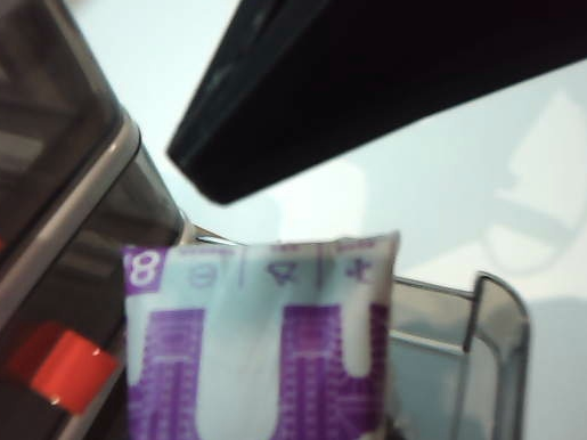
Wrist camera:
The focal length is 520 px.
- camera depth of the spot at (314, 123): 7.9 centimeters
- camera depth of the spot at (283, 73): 7.4 centimeters
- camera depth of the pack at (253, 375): 8.1 centimeters
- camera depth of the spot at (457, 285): 30.8 centimeters
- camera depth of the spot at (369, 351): 7.9 centimeters
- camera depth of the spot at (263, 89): 7.5 centimeters
